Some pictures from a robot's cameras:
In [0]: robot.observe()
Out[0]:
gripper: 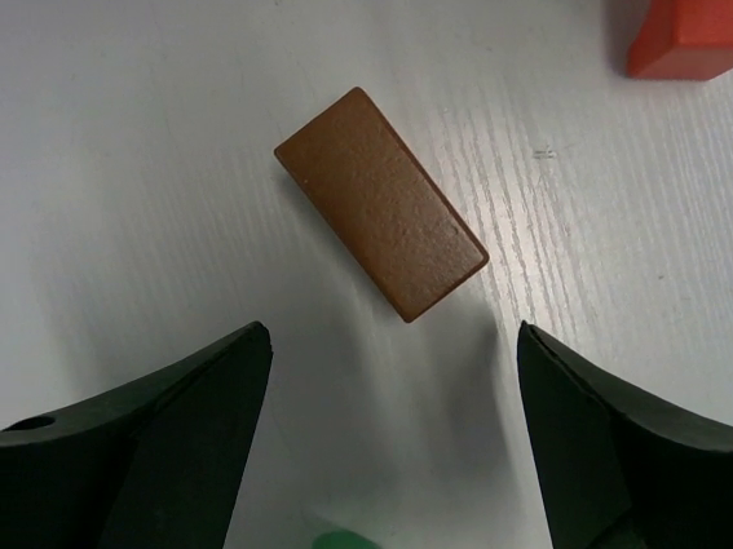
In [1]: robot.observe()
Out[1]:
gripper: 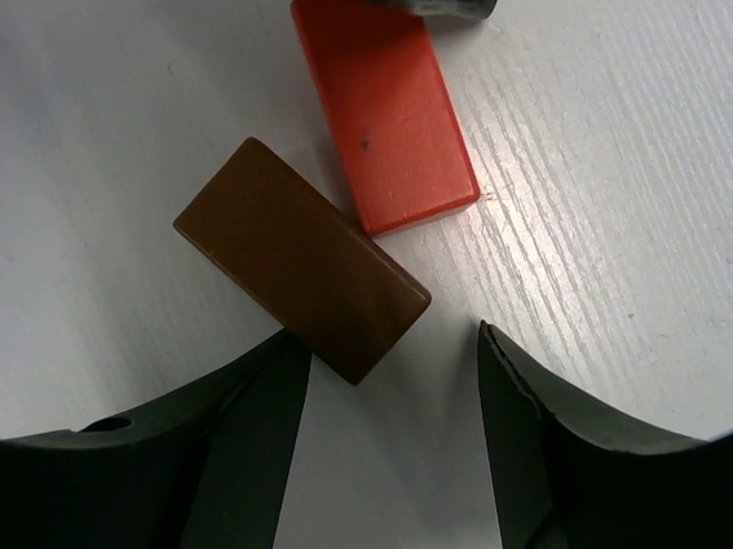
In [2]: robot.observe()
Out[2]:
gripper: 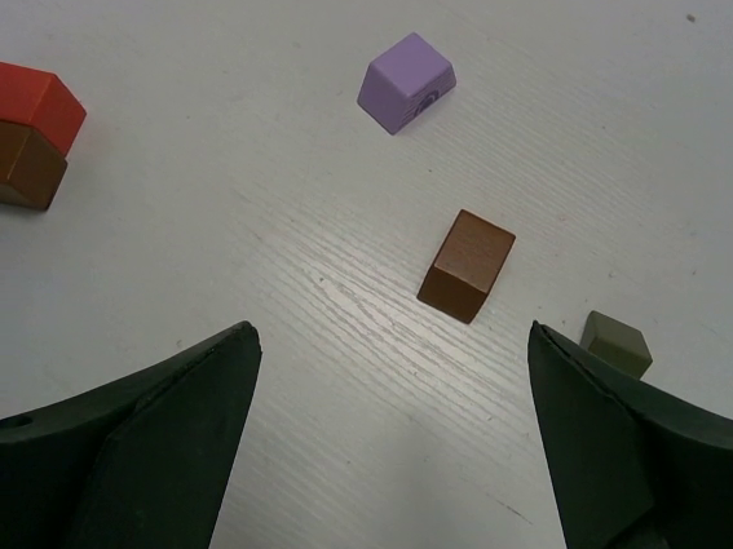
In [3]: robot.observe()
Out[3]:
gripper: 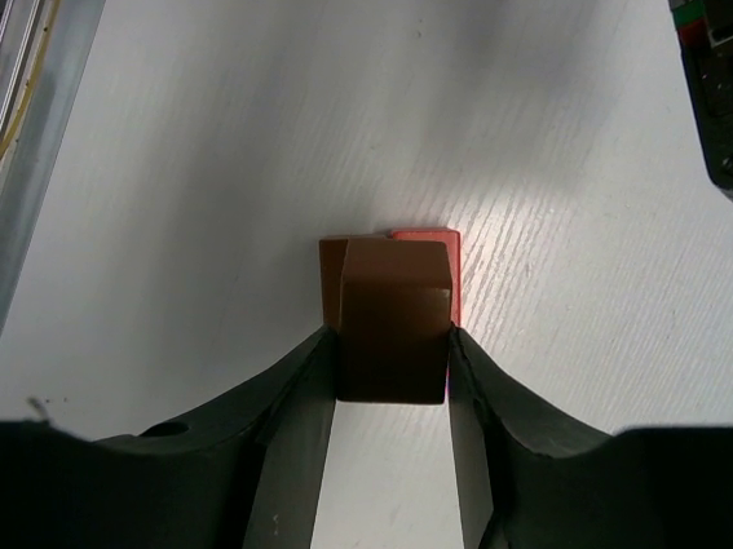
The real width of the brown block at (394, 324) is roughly 1.2 inches.
